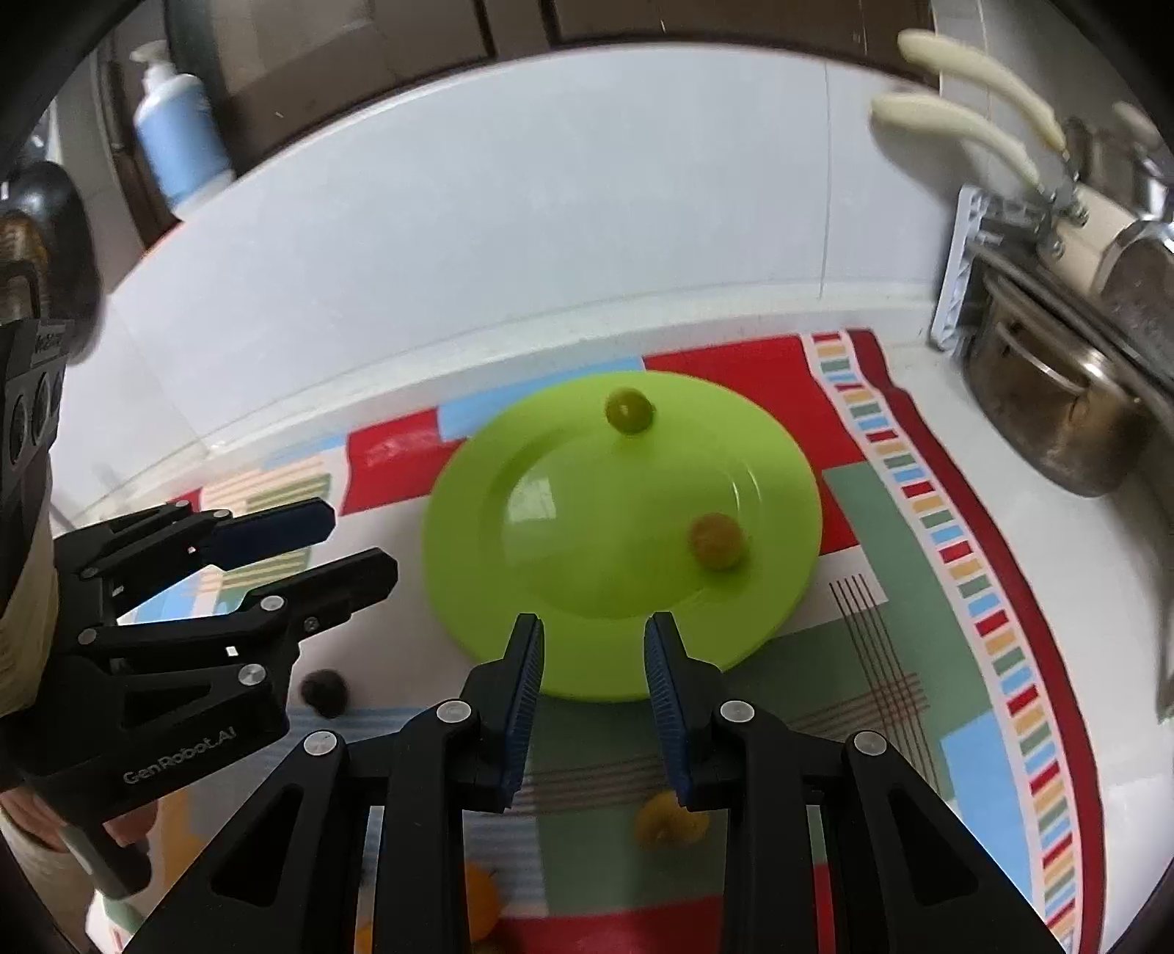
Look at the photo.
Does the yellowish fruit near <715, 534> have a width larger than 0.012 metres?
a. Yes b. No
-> a
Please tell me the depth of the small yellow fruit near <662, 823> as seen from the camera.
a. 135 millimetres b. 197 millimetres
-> a
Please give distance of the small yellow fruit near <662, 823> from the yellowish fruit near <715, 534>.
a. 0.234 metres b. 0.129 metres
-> b
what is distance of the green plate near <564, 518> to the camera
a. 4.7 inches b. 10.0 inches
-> b
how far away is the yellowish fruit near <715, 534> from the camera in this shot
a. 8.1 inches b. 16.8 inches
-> a
